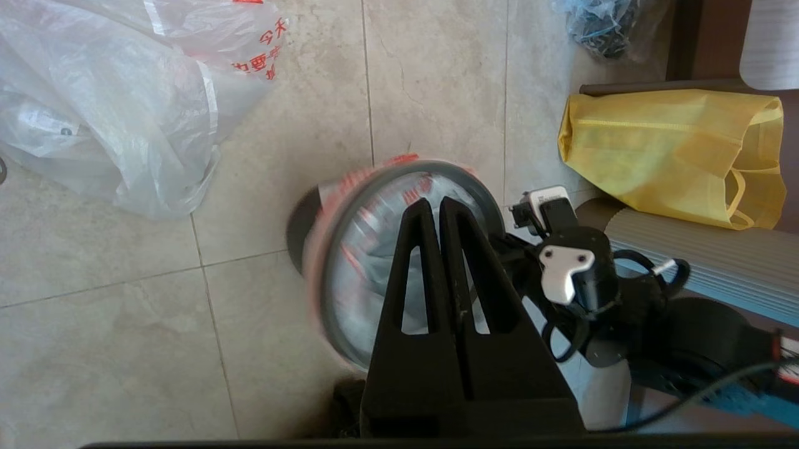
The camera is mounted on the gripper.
Query: Which image half, left or right, should the arm drop a lid in so it is on the other side from the yellow fabric tote?
Result: left
Query: After a horizontal flip of this frame, like a selfie preview, where would the yellow fabric tote appear: right or left?
Result: left
